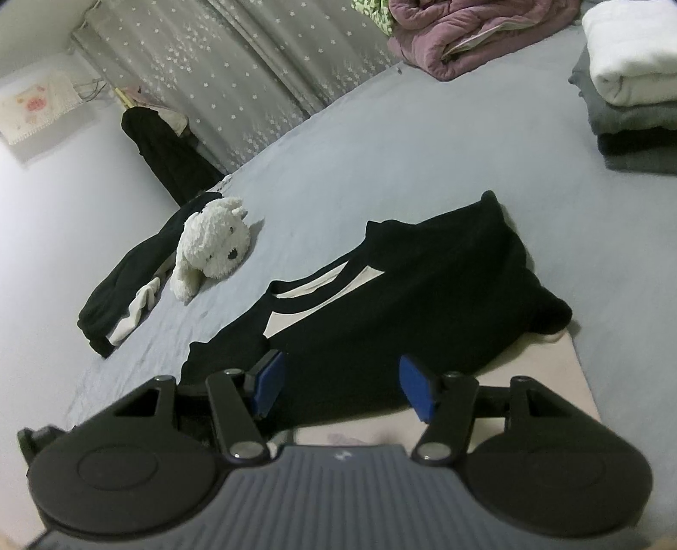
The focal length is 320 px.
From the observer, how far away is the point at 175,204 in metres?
2.200

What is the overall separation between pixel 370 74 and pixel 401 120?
5.465 feet

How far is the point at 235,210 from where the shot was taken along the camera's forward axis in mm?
611

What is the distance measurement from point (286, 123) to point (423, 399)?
2.313m

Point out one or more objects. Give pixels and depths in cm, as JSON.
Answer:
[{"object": "beige folding board", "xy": [554, 374], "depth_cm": 14.0}, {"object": "grey curtain", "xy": [253, 73], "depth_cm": 182.9}, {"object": "white plush dog", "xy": [214, 241], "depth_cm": 51.2}, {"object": "black shirt", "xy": [403, 297], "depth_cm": 21.9}]

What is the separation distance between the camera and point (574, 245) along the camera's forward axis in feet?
0.590

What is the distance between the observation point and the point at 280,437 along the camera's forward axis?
0.220m

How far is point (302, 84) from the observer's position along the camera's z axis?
1859mm

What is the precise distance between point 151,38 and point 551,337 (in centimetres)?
273.7

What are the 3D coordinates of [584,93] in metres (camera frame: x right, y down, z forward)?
(0.212, -0.159, 0.181)

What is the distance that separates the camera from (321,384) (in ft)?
0.718

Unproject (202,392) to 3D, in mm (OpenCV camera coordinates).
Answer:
(-41, 35, 86)

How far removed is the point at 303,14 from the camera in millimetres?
1556

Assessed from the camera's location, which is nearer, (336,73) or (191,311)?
(191,311)

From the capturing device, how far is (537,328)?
0.158 metres

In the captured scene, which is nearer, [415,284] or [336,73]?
[415,284]

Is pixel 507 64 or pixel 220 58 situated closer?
pixel 507 64

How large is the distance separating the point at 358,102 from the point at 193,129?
1799 mm
